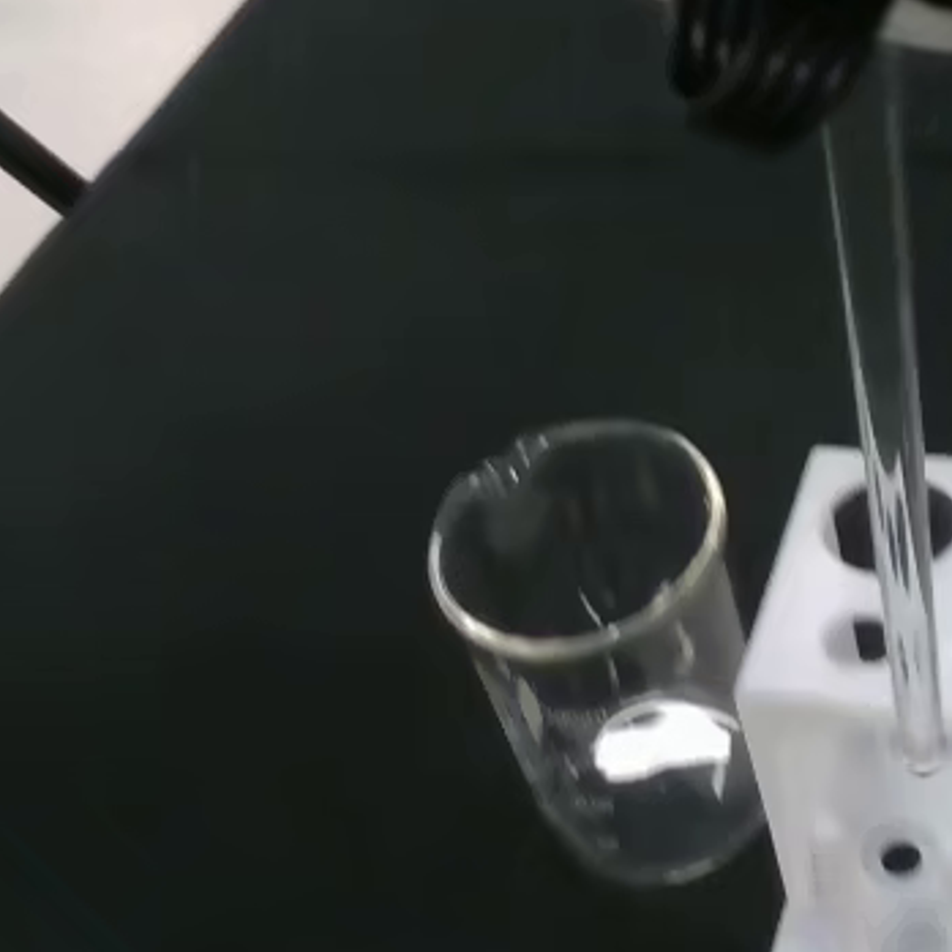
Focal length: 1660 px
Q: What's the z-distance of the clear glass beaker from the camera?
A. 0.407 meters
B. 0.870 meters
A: A. 0.407 meters
